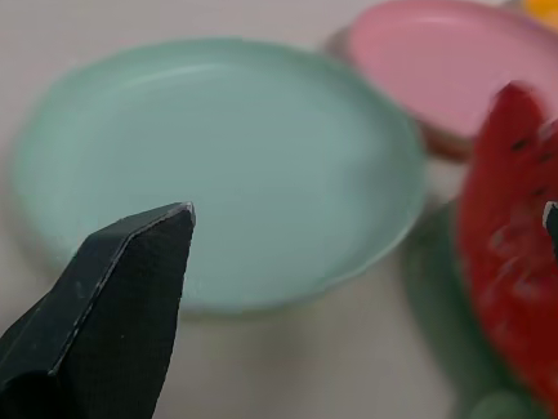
What's the camera depth reading for the point at <13, 195>, in inches? -> 9.4 inches
The point at <96, 241> is how far from the camera, in inches? -> 3.0 inches
What is the direct line distance between the point at <110, 156> and the point at <147, 306>, in inches? -> 7.5 inches
So how far away from us is the point at <353, 275> in this picture, in inches? -> 8.4 inches
